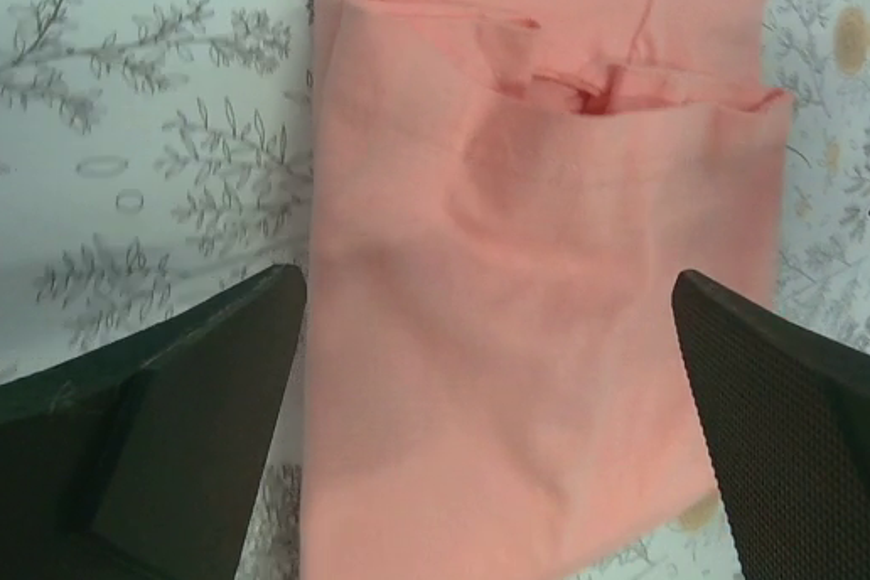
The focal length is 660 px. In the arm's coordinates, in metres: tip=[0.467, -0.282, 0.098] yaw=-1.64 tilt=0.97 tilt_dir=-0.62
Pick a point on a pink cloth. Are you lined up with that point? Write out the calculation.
Pink cloth: pixel (553, 132)
Where the gripper would land, going straight down: (365, 246)
Gap right in the image ~ 0.066 m
Gap up in the image ~ 0.034 m
Image right, in the arm's axes = (cos(yaw), sin(yaw)) = (cos(-1.64), sin(-1.64)) = (-0.069, -0.998)
Image up, in the arm's axes = (-sin(yaw), cos(yaw)) = (0.998, -0.069)
Move = gap right * image right + gap up * image up = 0.066 * (-0.069, -0.998) + 0.034 * (0.998, -0.069) = (0.029, -0.068) m
Target = tip + move = (0.467, -0.282) + (0.029, -0.068) = (0.496, -0.350) m
Distance to move = sqrt(0.029**2 + (-0.068)**2) = 0.074 m
Lined up (within 0.02 m)? 0.074 >= 0.02, so no
